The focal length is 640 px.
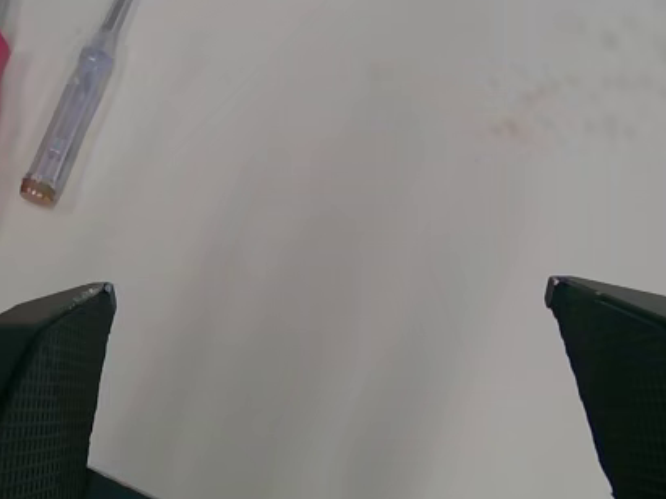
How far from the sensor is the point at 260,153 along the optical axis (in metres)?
0.252

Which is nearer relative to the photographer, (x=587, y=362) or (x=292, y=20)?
(x=587, y=362)

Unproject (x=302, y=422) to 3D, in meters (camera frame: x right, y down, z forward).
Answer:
(-0.011, 0.060, 0.225)

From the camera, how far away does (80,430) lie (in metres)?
0.084

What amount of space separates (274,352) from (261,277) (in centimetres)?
2.8

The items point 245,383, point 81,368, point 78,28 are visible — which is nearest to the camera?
point 81,368

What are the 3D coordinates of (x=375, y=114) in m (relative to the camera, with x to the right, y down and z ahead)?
(0.017, -0.056, 0.263)

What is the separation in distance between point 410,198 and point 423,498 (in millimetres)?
110

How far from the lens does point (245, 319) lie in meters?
0.232

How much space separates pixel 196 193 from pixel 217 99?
42 mm

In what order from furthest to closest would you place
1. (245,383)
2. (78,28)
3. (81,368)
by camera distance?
(78,28) → (245,383) → (81,368)

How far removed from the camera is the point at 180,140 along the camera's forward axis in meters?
0.250

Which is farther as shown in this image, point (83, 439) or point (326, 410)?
point (326, 410)

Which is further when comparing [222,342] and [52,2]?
[52,2]

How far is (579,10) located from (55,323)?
28.2cm

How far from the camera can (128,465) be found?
8.41 inches

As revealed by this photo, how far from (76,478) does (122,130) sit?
190mm

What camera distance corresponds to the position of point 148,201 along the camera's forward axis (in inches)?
9.49

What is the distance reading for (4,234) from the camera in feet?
0.760

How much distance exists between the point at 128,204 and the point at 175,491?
0.106 metres

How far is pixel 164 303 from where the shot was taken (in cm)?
23.1

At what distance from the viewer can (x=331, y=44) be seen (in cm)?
27.1

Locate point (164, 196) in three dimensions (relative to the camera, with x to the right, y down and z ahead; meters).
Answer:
(-0.065, -0.021, 0.242)
